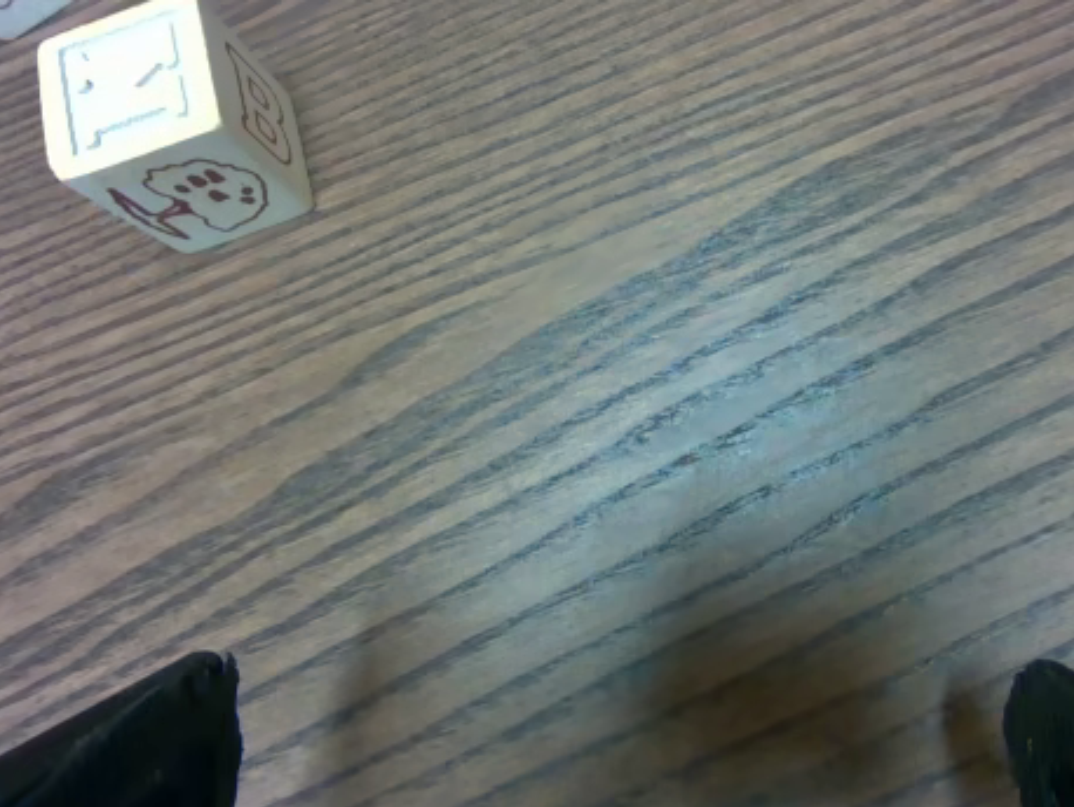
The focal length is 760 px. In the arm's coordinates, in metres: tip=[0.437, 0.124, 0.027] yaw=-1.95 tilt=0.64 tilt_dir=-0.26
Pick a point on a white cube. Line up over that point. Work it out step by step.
White cube: at (170, 125)
Spot straight below the gripper: (662, 666)
Offset right in the picture ≈ -0.080 m
Offset up in the picture ≈ 0.088 m
Picture right, in the arm's axes = (cos(yaw), sin(yaw)) = (cos(-1.95), sin(-1.95)) = (-0.370, -0.929)
Picture up, in the arm's axes = (-sin(yaw), cos(yaw)) = (0.929, -0.370)
Move = offset right × picture right + offset up × picture up = -0.080 × (-0.370, -0.929) + 0.088 × (0.929, -0.370) = (0.111, 0.042) m
Goal = tip + move = (0.437, 0.124) + (0.111, 0.042) = (0.548, 0.166) m
Length of the move = √(0.111² + 0.042²) = 0.119 m
Lined up already (within 0.02 m)? 0.119 ≥ 0.02, so no
